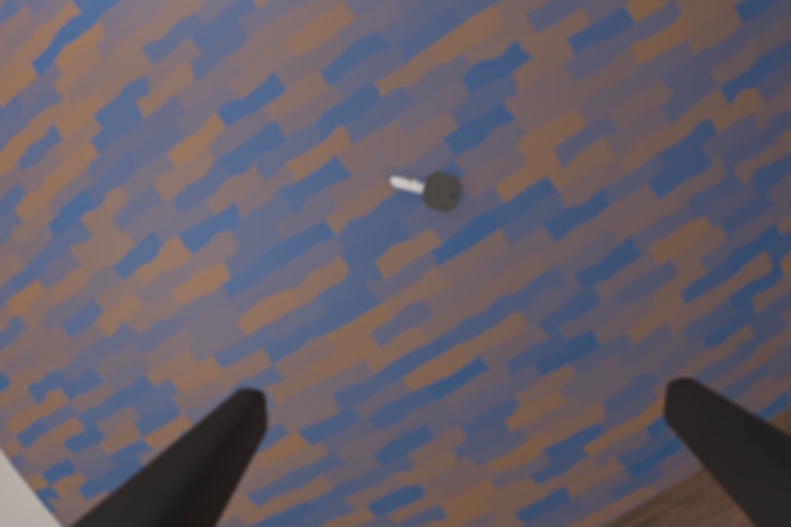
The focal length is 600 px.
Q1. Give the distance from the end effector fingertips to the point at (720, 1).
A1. approximately 39.1 cm

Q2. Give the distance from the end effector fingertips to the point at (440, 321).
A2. approximately 31.3 cm

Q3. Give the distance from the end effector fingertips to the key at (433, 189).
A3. approximately 29.6 cm

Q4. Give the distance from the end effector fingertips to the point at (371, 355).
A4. approximately 32.6 cm

